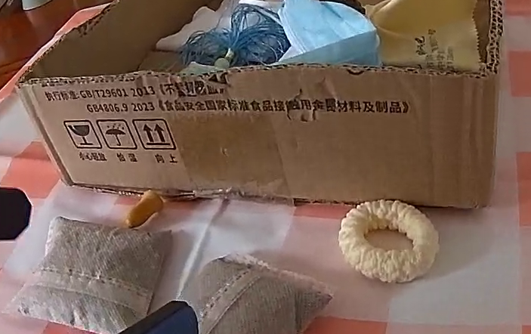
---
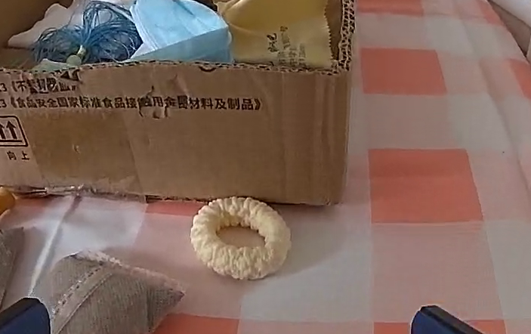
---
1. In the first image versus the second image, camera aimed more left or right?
Left.
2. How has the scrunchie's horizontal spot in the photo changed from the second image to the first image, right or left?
Right.
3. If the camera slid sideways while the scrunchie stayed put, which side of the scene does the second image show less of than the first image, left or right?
Left.
